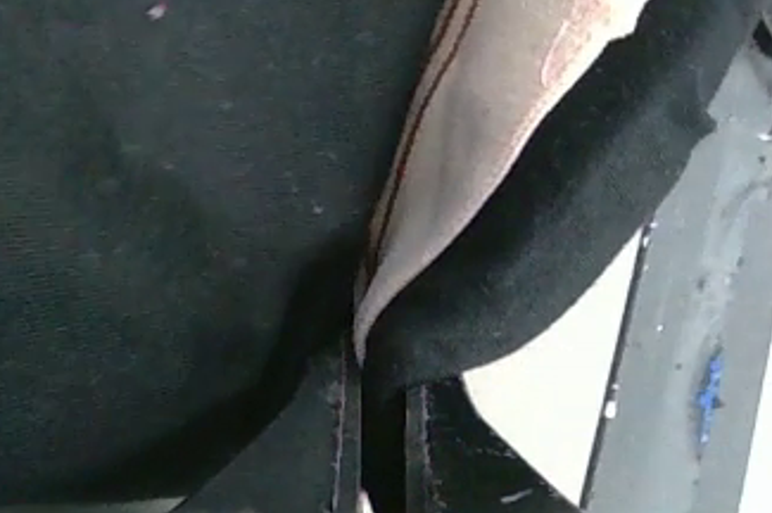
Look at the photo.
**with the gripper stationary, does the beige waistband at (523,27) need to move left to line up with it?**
Yes

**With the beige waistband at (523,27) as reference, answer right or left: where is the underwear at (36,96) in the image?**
Left

